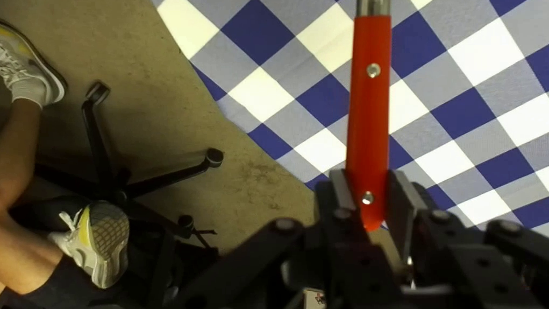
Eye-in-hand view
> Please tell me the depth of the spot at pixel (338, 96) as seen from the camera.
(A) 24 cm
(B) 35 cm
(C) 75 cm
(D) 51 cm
(B) 35 cm
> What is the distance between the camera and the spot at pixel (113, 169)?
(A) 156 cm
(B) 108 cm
(A) 156 cm
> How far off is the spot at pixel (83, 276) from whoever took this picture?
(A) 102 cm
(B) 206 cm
(A) 102 cm
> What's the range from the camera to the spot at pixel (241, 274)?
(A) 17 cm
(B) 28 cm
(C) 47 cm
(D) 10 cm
(D) 10 cm
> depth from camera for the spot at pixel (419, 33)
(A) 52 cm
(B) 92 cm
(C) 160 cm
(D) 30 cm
(D) 30 cm
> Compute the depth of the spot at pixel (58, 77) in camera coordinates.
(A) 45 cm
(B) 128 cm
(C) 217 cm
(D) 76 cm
(B) 128 cm
